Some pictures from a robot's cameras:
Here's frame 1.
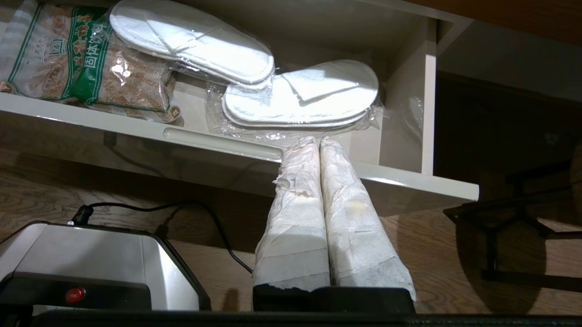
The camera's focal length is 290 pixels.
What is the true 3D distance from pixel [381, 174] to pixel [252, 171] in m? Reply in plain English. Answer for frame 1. roughly 0.149 m
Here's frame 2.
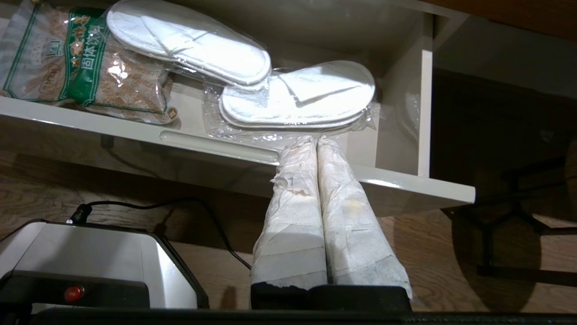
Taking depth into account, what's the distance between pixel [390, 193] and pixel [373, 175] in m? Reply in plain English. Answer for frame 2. The distance is about 0.045 m.
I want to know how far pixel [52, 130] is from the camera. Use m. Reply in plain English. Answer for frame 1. Pixel [52, 130] sits about 0.317 m away.
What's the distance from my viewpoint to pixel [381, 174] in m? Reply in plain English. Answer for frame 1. That's 0.314 m.
